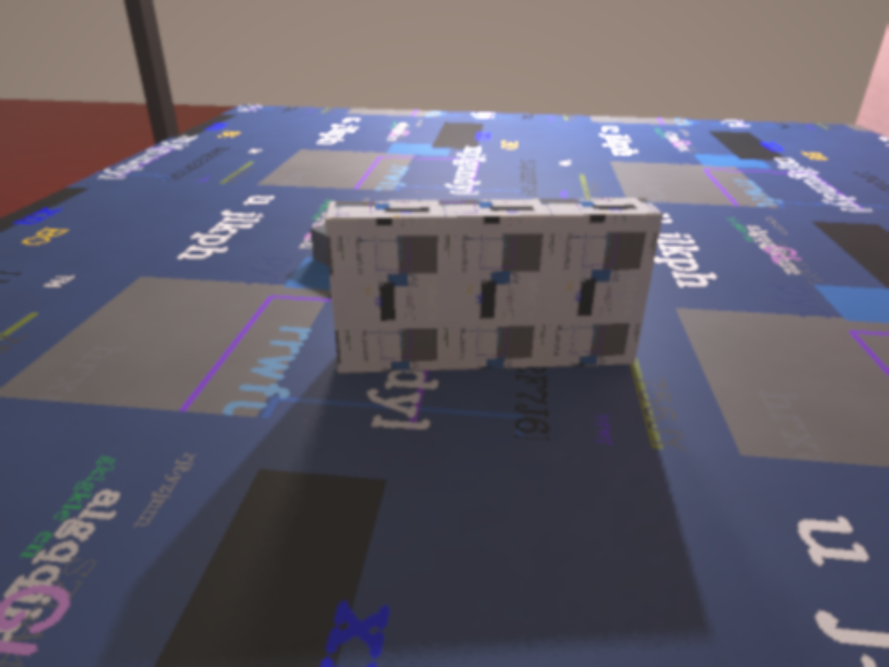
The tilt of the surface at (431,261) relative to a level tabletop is 90°.
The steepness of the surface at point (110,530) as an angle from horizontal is 0°.
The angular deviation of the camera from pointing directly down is 60°.
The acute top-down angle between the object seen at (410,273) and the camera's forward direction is 86°.
